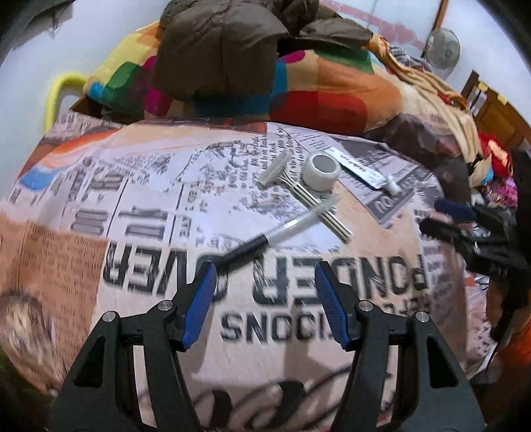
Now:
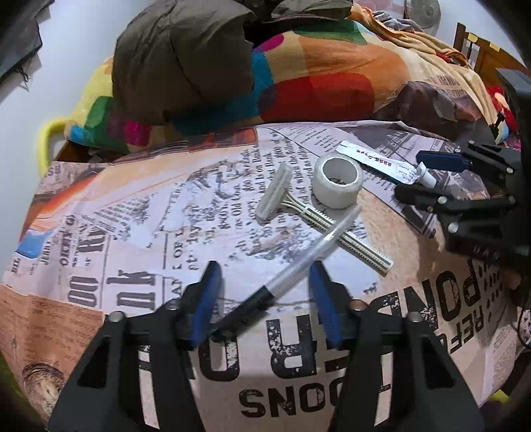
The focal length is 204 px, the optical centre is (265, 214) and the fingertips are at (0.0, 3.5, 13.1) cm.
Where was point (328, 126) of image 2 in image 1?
[322, 134]
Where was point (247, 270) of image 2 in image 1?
[245, 218]
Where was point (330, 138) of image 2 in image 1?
[322, 143]
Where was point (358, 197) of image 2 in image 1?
[334, 187]
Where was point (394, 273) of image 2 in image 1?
[353, 244]
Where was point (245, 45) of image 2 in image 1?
[274, 55]
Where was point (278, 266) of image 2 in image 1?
[269, 219]
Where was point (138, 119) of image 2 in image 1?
[165, 91]
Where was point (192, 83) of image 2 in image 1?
[226, 76]
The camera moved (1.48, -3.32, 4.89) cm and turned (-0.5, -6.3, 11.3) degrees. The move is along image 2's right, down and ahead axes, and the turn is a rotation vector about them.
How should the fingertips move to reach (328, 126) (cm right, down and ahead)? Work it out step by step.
Same point in image 1: (322, 134)
Lens distortion: too large to triangulate
Estimated depth ≈ 20.3 cm
Right of the camera ≈ 6.8 cm
Down from the camera ≈ -9.6 cm
Offset = (right, down, depth) - fingertips = (6.8, -9.6, 20.3) - (0.0, 3.5, 13.1) = (6.8, -13.1, 7.2) cm
Between the fingers? no
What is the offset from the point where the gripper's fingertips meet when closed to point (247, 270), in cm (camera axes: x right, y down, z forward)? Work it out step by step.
Same point in image 1: (245, 218)
Lens distortion: small
With the camera's turn undone = (245, 218) rotated by (0.5, 6.3, -11.3) degrees = (268, 218)
Shift in y = 218 - 270 = -52 px
Pixels from centre = 218 - 214 = 4 px
Depth = (focal length · move down - pixels from centre · move ahead) / shift = (204 · (-3.32) - 4 · 4.89) / (-52) = (-677.28 - 19.56) / (-52) = -696.84 / (-52) = 13.4 cm
Right of the camera = (x - centre x) · depth / focal length = (247 - 265) · 13.4 / 204 = -1.2 cm
Down from the camera = (y - centre y) · depth / focal length = (270 - 214) · 13.4 / 204 = 3.7 cm
Offset = (right, down, depth) - fingertips = (-1.2, 3.7, 13.4) - (0.0, 3.5, 13.1) = (-1.2, 0.2, 0.3) cm
Between the fingers? yes
